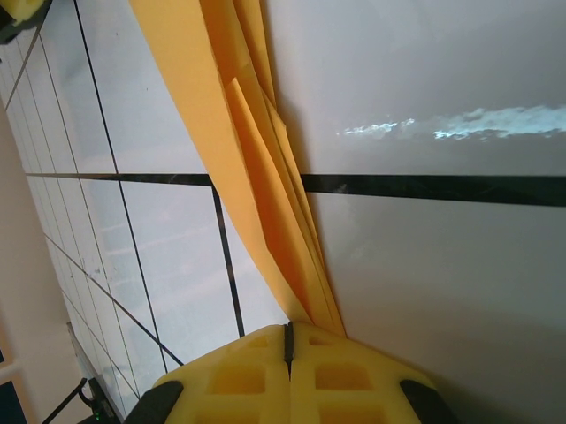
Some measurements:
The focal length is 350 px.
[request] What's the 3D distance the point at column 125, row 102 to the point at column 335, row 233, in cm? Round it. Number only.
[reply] 12
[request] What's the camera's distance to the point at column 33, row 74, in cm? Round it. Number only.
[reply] 29
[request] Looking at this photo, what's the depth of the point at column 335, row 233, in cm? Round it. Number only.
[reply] 8
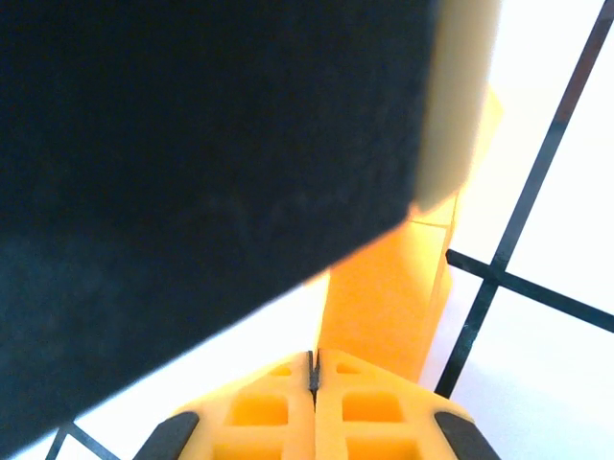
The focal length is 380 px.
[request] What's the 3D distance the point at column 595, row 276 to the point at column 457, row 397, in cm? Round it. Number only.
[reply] 5
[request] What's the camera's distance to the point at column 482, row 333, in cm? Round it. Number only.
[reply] 10
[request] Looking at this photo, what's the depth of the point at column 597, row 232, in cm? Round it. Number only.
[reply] 9
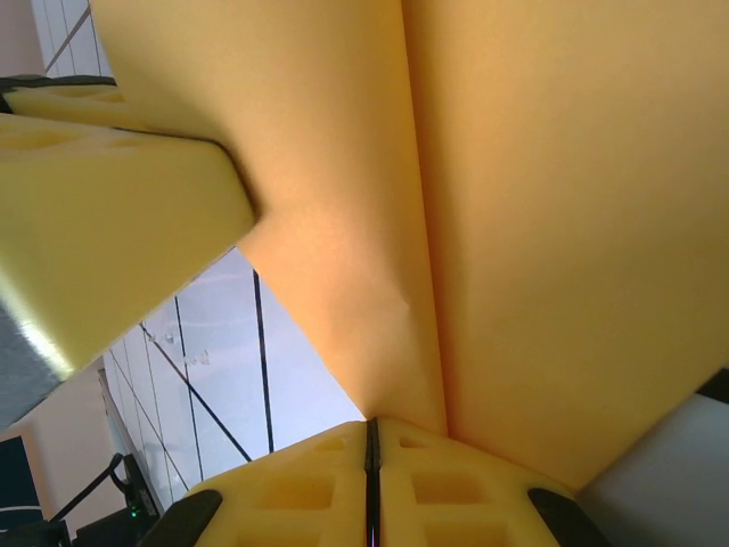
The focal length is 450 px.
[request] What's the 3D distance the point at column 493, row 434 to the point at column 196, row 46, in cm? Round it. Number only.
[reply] 8
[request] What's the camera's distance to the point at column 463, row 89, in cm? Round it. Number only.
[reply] 7
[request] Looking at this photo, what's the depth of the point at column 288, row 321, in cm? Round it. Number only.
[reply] 13
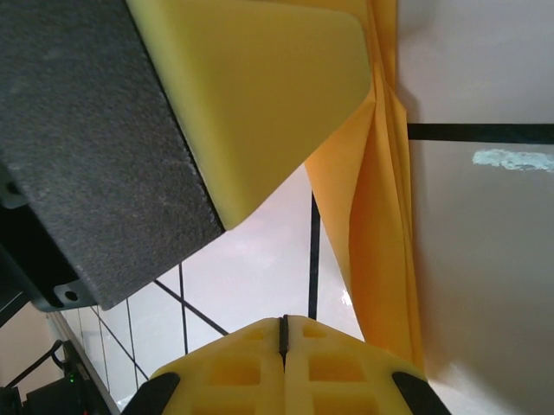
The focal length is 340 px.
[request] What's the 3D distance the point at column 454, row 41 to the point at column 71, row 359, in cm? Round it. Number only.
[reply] 61
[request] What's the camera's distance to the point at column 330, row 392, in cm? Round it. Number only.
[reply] 6
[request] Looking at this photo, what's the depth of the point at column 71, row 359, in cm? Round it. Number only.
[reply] 51
